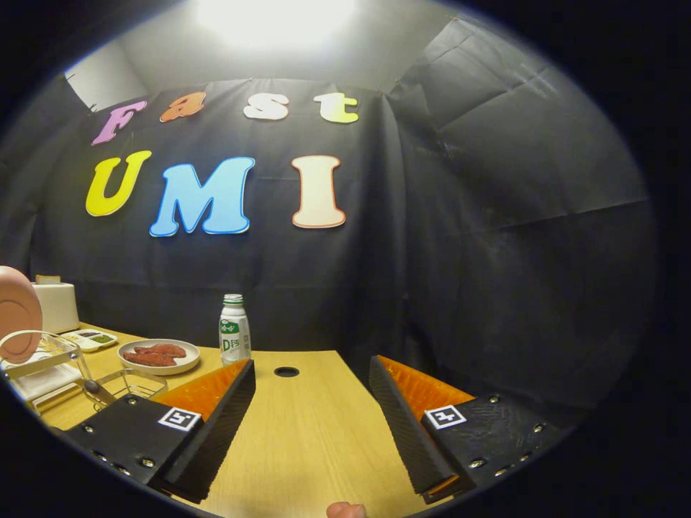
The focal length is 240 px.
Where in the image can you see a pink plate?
(8, 311)

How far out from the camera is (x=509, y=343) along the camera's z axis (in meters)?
0.400

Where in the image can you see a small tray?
[90, 339]

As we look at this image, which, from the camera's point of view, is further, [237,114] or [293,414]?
[237,114]

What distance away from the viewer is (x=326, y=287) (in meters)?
0.695

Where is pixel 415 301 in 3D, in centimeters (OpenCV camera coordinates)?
(22.2, 15.0, 70.4)

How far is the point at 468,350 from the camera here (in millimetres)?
501

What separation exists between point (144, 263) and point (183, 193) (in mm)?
295

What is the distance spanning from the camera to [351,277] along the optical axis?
2.361 feet

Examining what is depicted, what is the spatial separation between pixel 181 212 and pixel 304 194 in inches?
16.15

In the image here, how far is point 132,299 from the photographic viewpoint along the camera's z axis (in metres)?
0.503

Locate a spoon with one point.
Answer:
[93,388]

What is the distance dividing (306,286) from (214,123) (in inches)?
32.02

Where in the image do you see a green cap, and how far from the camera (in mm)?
(233, 301), 384 mm

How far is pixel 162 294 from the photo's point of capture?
545 millimetres

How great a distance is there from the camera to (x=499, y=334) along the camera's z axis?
433 millimetres

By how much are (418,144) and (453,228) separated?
0.384 m

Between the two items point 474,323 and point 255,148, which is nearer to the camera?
point 474,323

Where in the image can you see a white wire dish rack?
[37, 363]

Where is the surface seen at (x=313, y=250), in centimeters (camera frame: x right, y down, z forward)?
(-9.5, -2.9, 70.3)

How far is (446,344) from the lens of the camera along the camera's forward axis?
568 millimetres

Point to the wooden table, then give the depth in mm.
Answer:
(309, 432), 209 mm

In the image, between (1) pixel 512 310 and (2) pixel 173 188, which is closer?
(1) pixel 512 310
